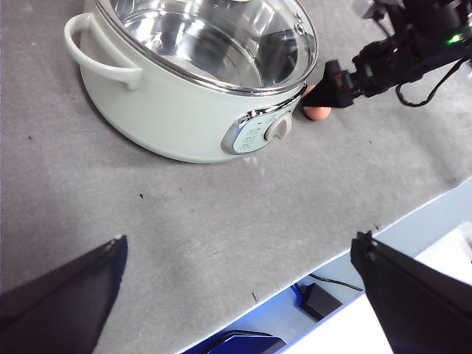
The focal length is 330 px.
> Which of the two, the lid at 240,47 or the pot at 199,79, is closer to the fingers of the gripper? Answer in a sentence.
The pot is the closer one.
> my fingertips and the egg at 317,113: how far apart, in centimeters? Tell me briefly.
Around 42.7 centimeters to the egg at 317,113.
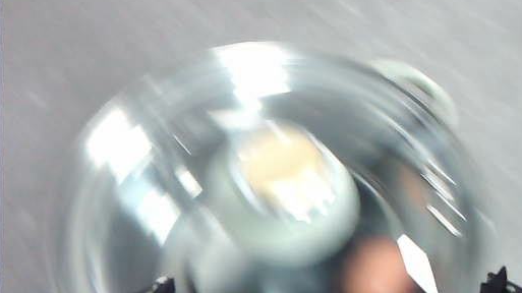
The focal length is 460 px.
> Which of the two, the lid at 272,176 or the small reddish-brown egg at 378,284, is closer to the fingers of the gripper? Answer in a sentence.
The lid is the closer one.
